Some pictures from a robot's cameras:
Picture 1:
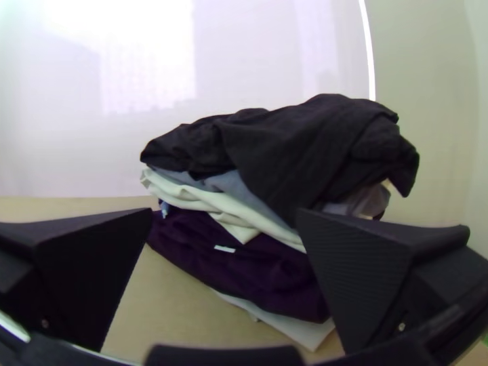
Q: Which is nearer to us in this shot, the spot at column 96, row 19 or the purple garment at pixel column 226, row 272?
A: The purple garment at pixel column 226, row 272.
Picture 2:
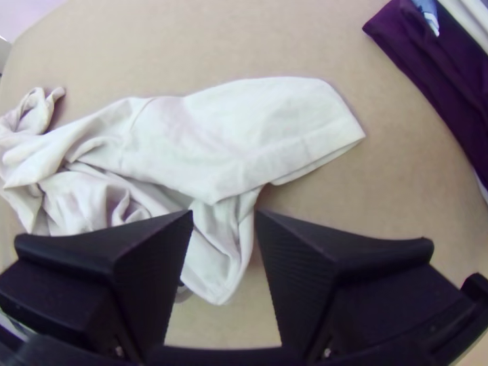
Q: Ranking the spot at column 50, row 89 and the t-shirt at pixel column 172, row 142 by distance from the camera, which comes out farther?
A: The spot at column 50, row 89.
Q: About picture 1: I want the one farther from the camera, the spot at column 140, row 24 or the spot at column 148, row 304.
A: The spot at column 140, row 24.
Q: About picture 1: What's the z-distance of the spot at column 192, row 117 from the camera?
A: Around 61.3cm.
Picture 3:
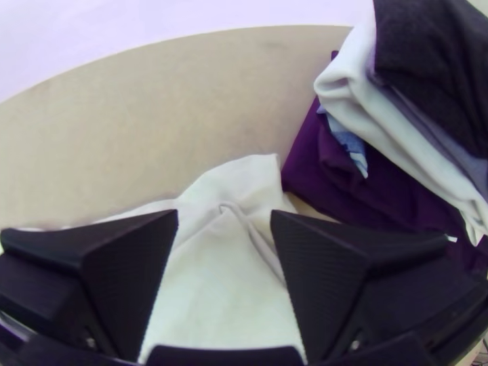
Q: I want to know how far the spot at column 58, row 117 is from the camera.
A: Around 18.7cm.
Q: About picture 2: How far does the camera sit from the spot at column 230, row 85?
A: Around 17.5cm.
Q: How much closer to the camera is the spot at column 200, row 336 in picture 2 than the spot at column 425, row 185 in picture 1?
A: 34.6cm.
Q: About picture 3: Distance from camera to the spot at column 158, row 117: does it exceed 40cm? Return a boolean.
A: False
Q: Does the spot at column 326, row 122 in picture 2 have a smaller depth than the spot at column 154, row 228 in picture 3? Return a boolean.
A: False
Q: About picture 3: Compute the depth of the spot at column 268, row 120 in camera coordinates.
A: Around 22.0cm.
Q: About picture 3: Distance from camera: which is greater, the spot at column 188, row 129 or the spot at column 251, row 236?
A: The spot at column 188, row 129.
